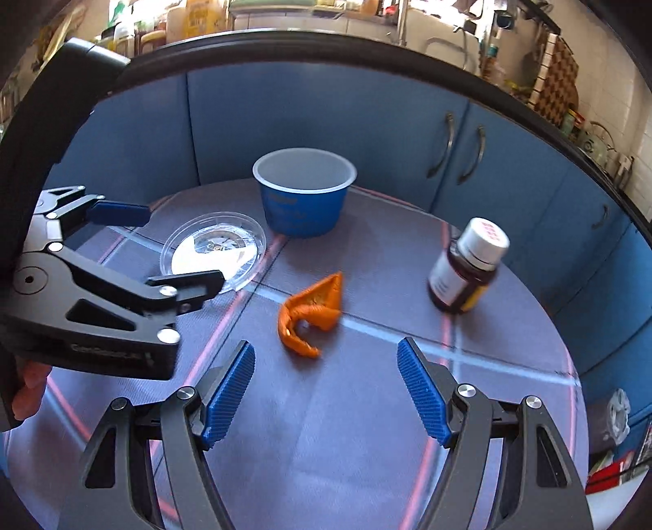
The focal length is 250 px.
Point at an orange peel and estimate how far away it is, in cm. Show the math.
Location: (312, 316)
Edge pixels: (291, 297), (337, 323)
Apparent span = √((337 - 291)² + (323 - 297)²) = 53 px
Physical span ≈ 3.4 cm
Distance = focal length · physical span / apparent span = 250 · 3.4 / 53 = 16.0 cm
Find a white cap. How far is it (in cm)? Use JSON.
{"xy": [485, 241], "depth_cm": 13.4}
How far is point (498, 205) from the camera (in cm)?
40.4
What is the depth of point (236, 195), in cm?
24.7
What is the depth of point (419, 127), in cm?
28.1
